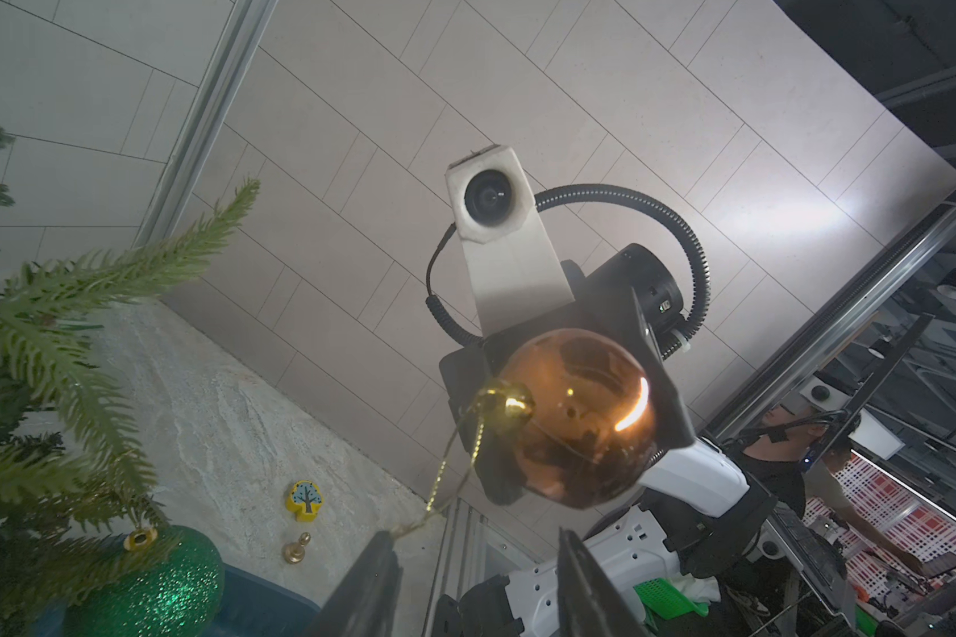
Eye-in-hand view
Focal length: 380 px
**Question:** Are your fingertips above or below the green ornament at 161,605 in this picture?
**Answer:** above

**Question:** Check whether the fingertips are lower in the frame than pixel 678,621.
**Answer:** no

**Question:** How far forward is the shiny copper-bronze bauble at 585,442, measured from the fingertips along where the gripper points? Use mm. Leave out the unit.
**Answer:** 13

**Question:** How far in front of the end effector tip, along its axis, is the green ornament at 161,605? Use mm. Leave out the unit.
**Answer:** 32

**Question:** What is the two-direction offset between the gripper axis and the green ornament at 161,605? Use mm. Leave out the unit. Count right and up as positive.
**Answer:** (-135, -84)

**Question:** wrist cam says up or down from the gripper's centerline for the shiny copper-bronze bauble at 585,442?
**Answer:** up

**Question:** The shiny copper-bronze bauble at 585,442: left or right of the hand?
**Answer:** right

